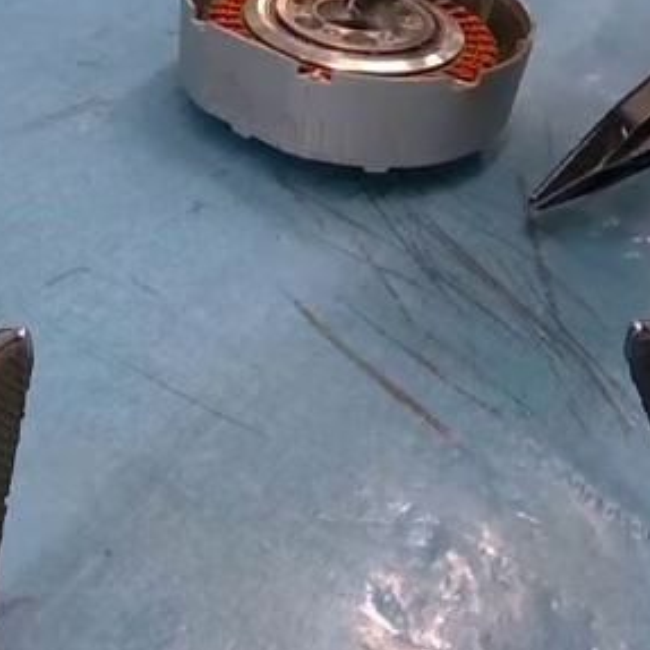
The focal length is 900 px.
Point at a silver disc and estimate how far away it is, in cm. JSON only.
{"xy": [300, 16], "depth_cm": 23.8}
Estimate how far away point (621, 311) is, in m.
0.202
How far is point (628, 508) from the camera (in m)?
0.160
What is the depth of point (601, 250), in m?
0.219
